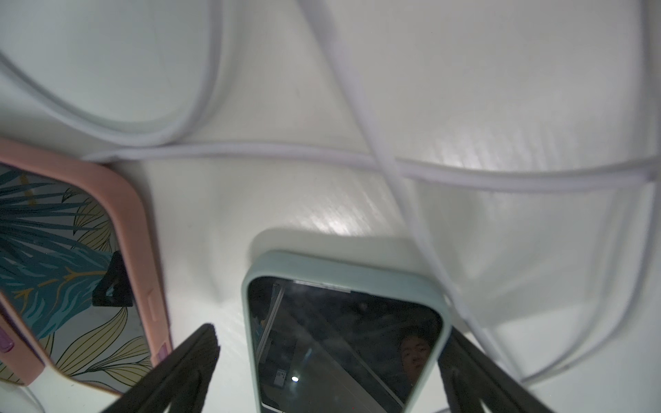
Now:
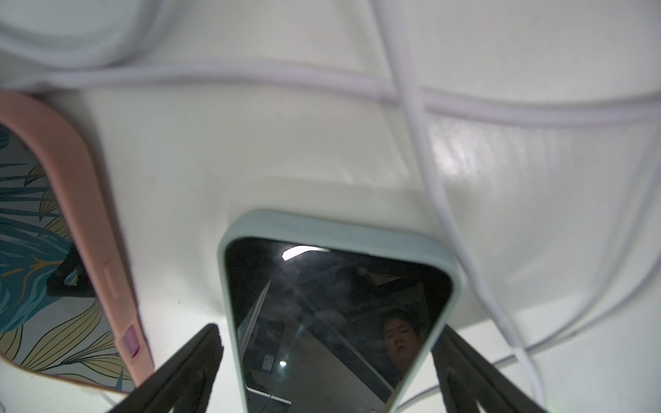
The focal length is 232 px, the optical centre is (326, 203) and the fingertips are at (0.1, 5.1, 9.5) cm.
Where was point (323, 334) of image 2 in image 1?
[331, 358]
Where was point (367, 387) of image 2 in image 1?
[380, 405]
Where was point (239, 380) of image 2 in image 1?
[256, 397]
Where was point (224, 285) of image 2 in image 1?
[246, 314]
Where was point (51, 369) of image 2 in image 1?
[78, 375]
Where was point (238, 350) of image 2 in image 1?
[255, 370]
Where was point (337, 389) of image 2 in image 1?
[350, 407]
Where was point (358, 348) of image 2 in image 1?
[372, 369]
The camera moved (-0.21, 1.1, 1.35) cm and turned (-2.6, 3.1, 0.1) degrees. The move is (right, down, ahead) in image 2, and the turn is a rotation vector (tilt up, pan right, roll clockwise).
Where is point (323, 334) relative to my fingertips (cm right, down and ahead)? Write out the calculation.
Match in image 1: (331, 358)
Lens distortion: small, but non-square pixels can throw off triangulation
Depth by eye ≈ 8.3 cm
Right of the camera ≈ -0.1 cm
Down from the camera ≈ 4.4 cm
From the fingertips = (right, down, depth) - fingertips = (-0.1, 4.4, 8.3) - (0.1, 5.1, 9.5) = (-0.2, -0.7, -1.2) cm
Is that point where the fingertips would close? maybe
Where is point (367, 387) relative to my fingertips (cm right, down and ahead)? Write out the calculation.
Match in image 1: (380, 405)
Lens distortion: small
With the camera's turn undone = (380, 405) rotated by (2.6, -3.1, -0.1) degrees = (366, 385)
Shift in y = 385 - 387 = -2 px, too small to triangulate
Depth by eye ≈ 9.5 cm
Right of the camera ≈ 1.7 cm
Down from the camera ≈ 7.0 cm
From the fingertips = (right, down, depth) - fingertips = (1.7, 7.0, 9.5) - (0.1, 5.1, 9.5) = (1.6, 1.9, 0.0) cm
Is that point where the fingertips would close? maybe
